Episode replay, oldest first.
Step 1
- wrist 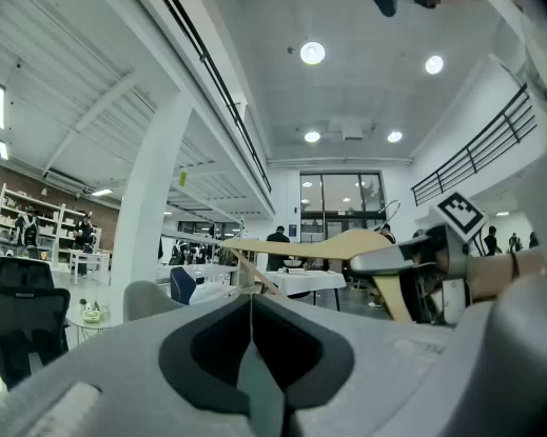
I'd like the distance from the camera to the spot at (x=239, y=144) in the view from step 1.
The spot at (x=239, y=144) in the view from step 1 sits about 2.27 metres away.
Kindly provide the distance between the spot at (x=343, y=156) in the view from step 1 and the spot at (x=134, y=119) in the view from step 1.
About 7.03 metres, straight-line.
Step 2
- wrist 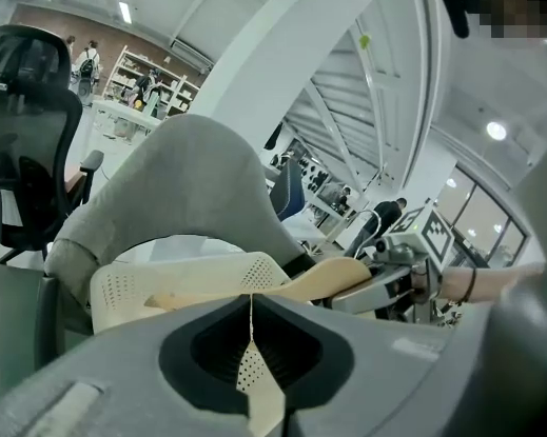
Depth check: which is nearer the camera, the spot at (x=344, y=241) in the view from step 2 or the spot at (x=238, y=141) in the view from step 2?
The spot at (x=238, y=141) in the view from step 2, it seems.
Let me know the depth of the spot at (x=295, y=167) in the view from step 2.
Roughly 0.72 metres from the viewpoint.
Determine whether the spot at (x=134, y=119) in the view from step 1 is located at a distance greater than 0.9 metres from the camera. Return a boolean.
True
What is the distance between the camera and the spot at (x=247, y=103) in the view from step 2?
0.38 metres from the camera.
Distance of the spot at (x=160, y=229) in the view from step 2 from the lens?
About 0.28 metres.
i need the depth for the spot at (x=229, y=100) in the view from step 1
About 2.49 metres from the camera.
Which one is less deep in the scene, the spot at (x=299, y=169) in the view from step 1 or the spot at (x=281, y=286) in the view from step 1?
The spot at (x=281, y=286) in the view from step 1 is in front.
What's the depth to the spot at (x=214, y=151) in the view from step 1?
Maybe 1.99 metres.
